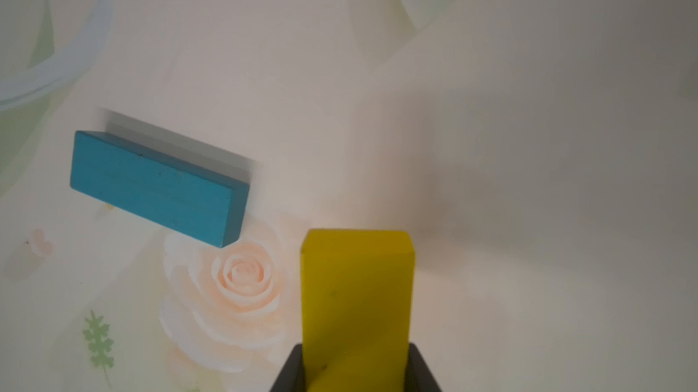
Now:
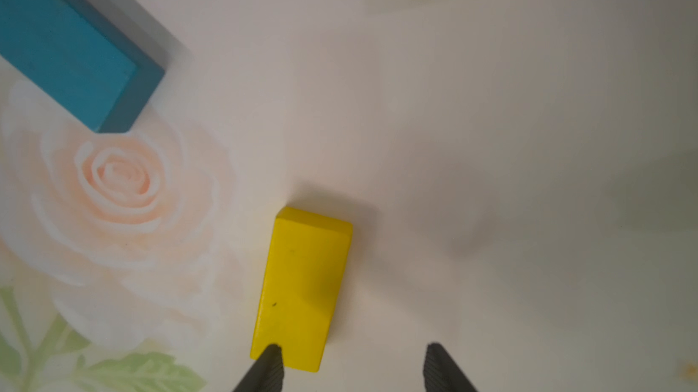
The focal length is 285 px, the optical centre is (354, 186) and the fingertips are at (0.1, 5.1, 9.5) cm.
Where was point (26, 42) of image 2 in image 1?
[168, 206]
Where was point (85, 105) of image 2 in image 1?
[209, 231]
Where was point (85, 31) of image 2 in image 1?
[198, 182]
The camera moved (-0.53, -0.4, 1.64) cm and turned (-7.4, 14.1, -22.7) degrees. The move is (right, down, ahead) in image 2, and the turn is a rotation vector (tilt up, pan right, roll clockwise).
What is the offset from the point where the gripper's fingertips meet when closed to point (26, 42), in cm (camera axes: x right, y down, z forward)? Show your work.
Match in image 1: (168, 206)
Lens distortion: small
Without the rotation = (168, 206) rotated by (7.4, -14.1, 22.7) degrees = (60, 62)
Shift in x = 60 - 26 = 34 px
Pixels from centre = 60 - 354 = -294 px
Depth = (focal length * move right - pixels from centre * move ahead) / shift = (285 * (-0.53) - (-294) * 1.64) / 34 = (-151.05 - (-482.16)) / 34 = 331.11 / 34 = 9.7 cm
Right of the camera ≈ -11.3 cm
Down from the camera ≈ -4.6 cm
Offset = (right, down, depth) - fingertips = (-11.3, -4.6, 9.7) - (0.1, 5.1, 9.5) = (-11.4, -9.7, 0.2) cm
Between the fingers? no
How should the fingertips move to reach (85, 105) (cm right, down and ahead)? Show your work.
Match in image 1: (209, 231)
Lens distortion: small, but non-square pixels can throw off triangulation
Depth by eye ≈ 10.0 cm
Right of the camera ≈ -9.5 cm
Down from the camera ≈ -2.7 cm
Offset = (right, down, depth) - fingertips = (-9.5, -2.7, 10.0) - (0.1, 5.1, 9.5) = (-9.6, -7.8, 0.5) cm
Between the fingers? no
